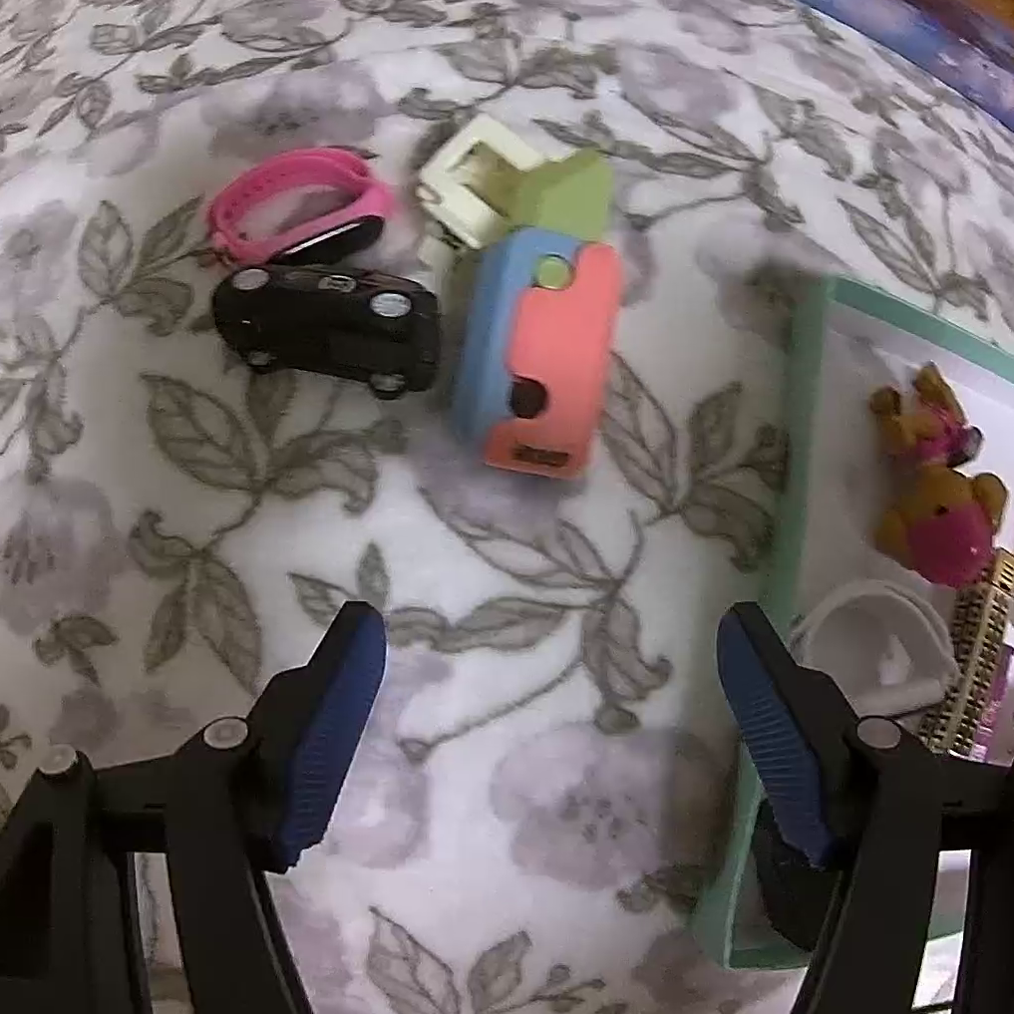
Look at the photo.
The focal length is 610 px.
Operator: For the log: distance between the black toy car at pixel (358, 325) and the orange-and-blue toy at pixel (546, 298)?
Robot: Approximately 54 mm.
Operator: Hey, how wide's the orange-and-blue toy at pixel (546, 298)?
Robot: Approximately 42 mm.
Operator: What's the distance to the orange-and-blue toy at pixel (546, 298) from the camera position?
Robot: Approximately 169 mm.
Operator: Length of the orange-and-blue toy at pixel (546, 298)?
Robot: Approximately 70 mm.
